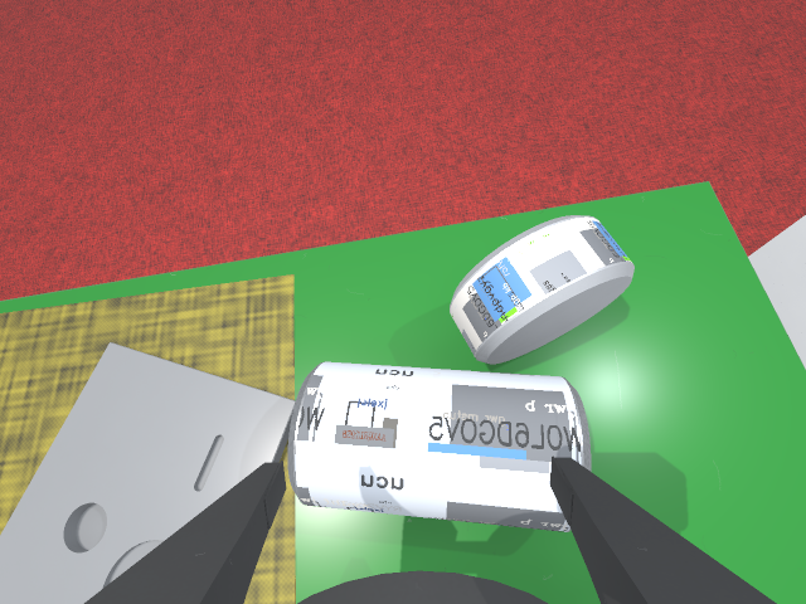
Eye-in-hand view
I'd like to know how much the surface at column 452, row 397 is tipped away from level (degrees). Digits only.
28
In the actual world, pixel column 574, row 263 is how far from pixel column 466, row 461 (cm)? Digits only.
9.0
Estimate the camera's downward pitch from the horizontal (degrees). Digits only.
67
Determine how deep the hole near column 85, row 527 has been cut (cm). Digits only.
0.8
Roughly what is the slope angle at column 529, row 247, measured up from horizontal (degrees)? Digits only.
11
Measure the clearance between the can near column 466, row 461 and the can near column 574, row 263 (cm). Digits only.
0.5
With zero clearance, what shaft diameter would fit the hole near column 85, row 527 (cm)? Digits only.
2.3
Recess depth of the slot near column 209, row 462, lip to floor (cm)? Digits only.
0.4
